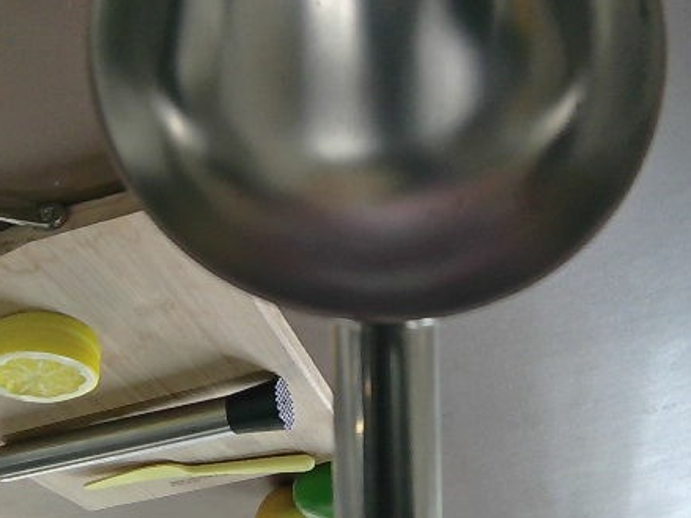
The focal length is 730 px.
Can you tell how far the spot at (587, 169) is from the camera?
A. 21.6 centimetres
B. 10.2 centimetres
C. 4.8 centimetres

B.

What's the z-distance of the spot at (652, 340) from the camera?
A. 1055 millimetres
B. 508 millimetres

B.

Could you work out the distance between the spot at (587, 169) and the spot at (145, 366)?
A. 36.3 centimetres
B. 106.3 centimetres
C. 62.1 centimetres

A.

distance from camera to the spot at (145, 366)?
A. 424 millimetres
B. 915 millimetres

A.

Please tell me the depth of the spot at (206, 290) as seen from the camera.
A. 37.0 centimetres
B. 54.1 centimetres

A.

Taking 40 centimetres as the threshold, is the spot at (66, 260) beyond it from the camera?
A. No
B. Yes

A.

